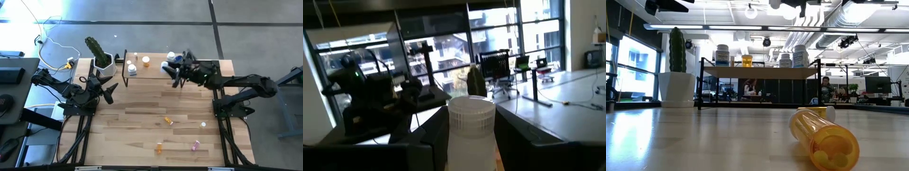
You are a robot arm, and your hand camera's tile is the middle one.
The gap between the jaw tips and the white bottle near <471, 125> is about 19 mm.
